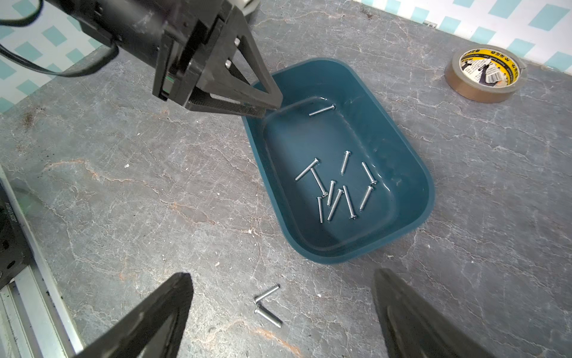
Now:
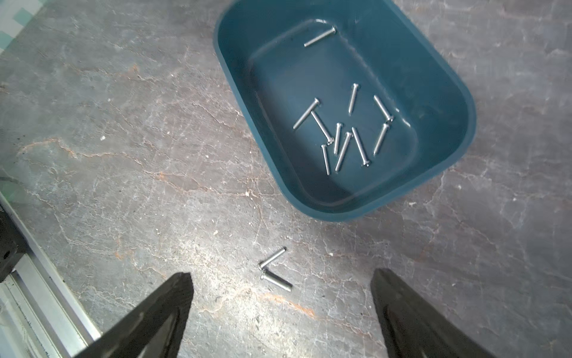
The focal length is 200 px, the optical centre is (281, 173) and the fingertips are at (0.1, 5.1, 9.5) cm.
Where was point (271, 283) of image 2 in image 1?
[263, 318]
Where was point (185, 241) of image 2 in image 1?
[188, 269]
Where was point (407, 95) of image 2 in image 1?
[388, 165]
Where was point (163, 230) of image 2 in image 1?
[168, 256]
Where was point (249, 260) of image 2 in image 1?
[245, 293]
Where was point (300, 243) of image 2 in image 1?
[292, 282]
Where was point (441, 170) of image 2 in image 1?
[413, 229]
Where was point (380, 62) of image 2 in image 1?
[367, 137]
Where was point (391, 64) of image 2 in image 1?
[375, 139]
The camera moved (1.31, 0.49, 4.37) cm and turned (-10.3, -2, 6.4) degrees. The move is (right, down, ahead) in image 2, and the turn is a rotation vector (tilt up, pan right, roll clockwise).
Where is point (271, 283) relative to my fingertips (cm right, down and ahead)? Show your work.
Match in image 1: (263, 318)
Lens distortion: small, but non-square pixels can throw off triangulation
Depth by eye ≈ 21.1 cm
Right of the camera ≈ -1.1 cm
Down from the camera ≈ 10.8 cm
Offset = (right, down, depth) - fingertips = (-1.1, 10.8, 21.1) - (0.1, 5.1, 9.5) = (-1.2, 5.7, 11.6) cm
Between the fingers? no
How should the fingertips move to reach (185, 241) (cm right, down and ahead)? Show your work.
Match in image 1: (188, 269)
Lens distortion: small, but non-square pixels can throw off triangulation
Depth by eye ≈ 23.7 cm
Right of the camera ≈ -11.4 cm
Down from the camera ≈ 7.5 cm
Offset = (right, down, depth) - fingertips = (-11.4, 7.5, 23.7) - (0.1, 5.1, 9.5) = (-11.5, 2.4, 14.2) cm
Between the fingers? no
